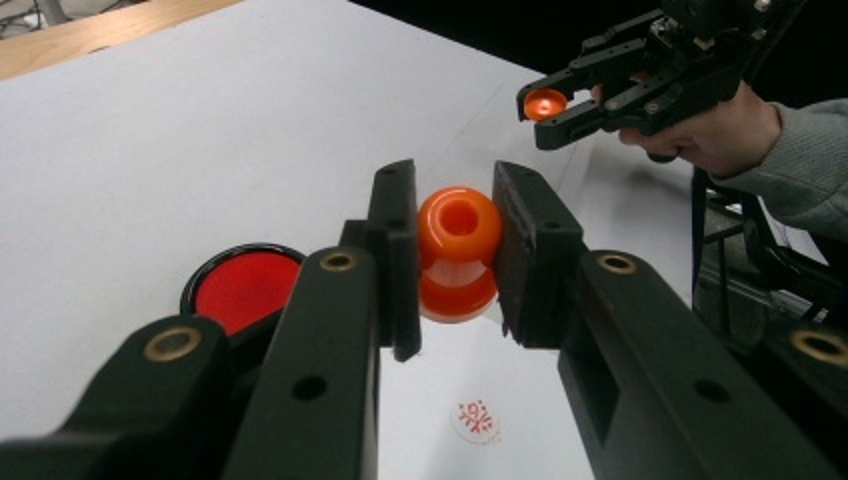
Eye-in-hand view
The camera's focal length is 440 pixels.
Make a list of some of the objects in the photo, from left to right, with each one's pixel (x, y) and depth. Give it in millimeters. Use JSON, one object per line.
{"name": "red ink pad", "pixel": [245, 285], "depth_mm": 217}
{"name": "white paper", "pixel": [473, 403], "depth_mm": 210}

